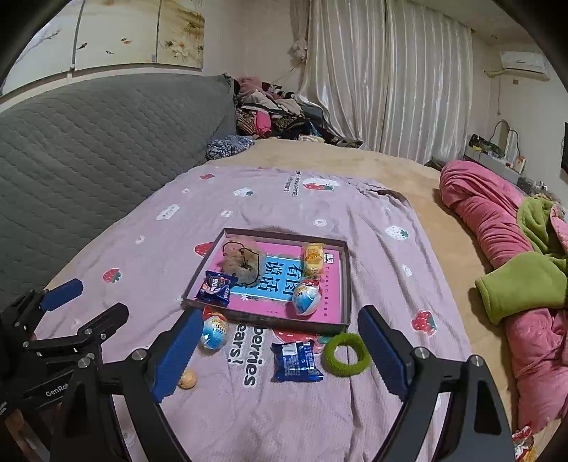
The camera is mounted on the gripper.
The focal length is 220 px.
Tell me if the yellow snack seen at (313, 258) is nearer to the camera than 80 centimeters. (yes/no)
yes
Find the real distance, not the image one, between the shallow box tray seen at (346, 281) and the beige scrunchie seen at (241, 261). (Unit: centimetres) A rough figure will do. Leave out the unit.
22
Which is nearer in depth, the small tan ball seen at (187, 379) or the beige scrunchie seen at (241, 261)?
small tan ball
Is the blue cookie pack seen at (215, 286) nearer to the camera than pixel (338, 145), or the other way round?
blue cookie pack seen at (215, 286)
Which is the far one, the shallow box tray seen at (346, 281) or the toy egg seen at (306, 293)?
shallow box tray
Relative to the camera, is pixel (445, 289) nearer than pixel (432, 237)? (yes/no)
yes
